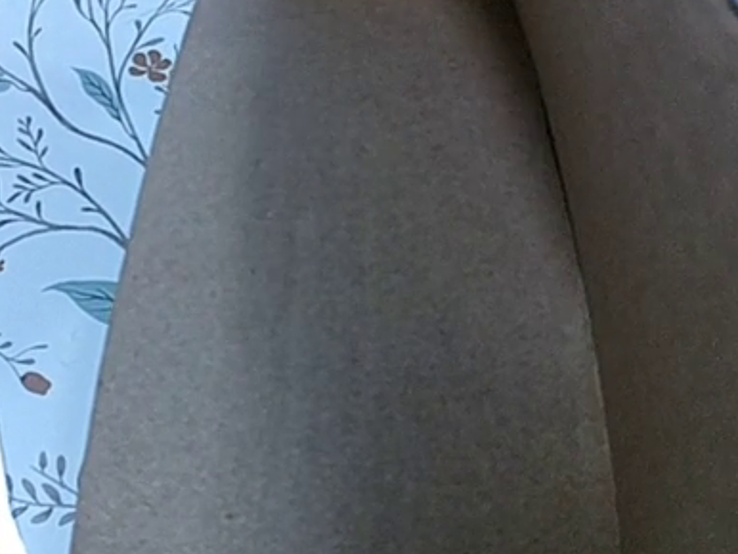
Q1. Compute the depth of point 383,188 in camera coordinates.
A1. 8.1 cm

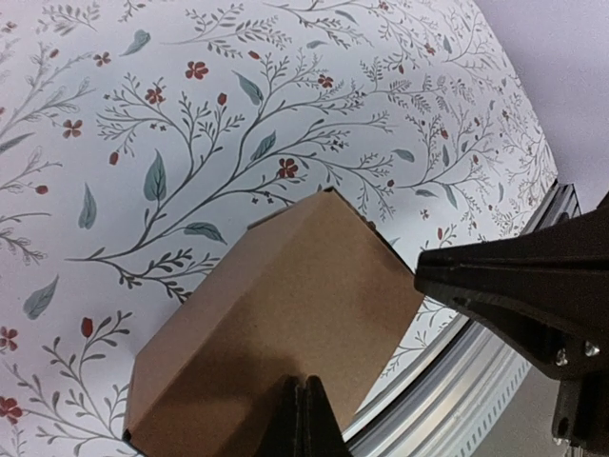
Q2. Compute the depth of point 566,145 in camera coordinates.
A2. 46.1 cm

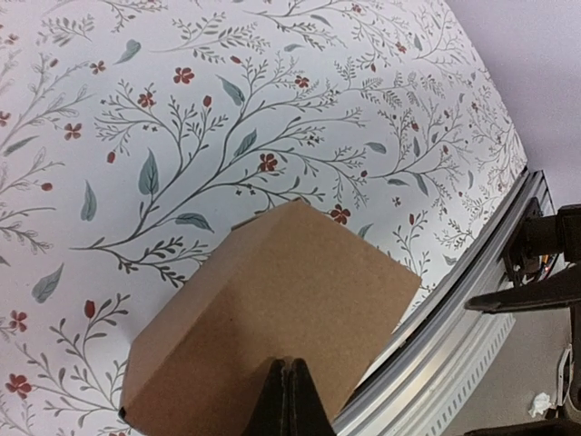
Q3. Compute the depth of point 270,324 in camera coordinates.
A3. 9.7 cm

